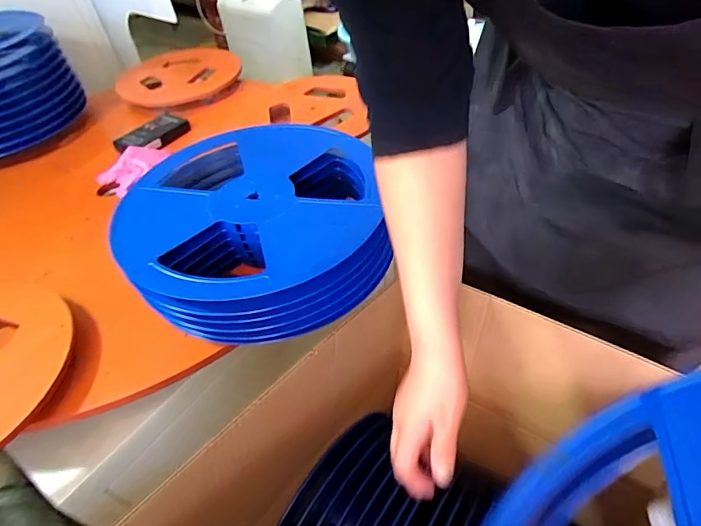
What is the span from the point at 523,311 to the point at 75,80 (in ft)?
3.005

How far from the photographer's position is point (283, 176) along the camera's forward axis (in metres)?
0.581

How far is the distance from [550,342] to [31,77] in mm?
915

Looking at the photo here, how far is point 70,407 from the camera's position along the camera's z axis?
518mm

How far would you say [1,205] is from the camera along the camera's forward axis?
83.7cm

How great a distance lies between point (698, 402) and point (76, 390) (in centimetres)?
57.7

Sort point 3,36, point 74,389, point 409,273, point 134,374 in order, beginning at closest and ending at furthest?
point 409,273 < point 74,389 < point 134,374 < point 3,36

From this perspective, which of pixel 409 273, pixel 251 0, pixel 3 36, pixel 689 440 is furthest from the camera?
pixel 251 0

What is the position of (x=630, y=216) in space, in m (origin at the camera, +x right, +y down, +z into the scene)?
(0.298, -0.049, 0.478)

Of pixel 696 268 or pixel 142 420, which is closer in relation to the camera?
pixel 696 268

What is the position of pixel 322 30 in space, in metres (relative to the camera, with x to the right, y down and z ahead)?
(-0.113, -0.969, 1.933)

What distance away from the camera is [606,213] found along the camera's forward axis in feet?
1.618

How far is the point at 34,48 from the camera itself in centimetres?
83.5

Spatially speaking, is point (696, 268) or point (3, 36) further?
point (3, 36)

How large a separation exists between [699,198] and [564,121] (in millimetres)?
143

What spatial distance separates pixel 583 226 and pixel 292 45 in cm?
153.5

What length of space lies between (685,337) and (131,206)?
0.648 meters

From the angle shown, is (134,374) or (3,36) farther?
(3,36)

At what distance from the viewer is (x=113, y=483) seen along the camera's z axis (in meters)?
0.596

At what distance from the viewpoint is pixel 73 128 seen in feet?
3.070

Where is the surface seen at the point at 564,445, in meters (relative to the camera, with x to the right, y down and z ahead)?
(0.157, 0.133, 0.331)

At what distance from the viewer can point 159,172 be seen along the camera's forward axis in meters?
0.605

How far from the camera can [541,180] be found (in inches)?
20.79
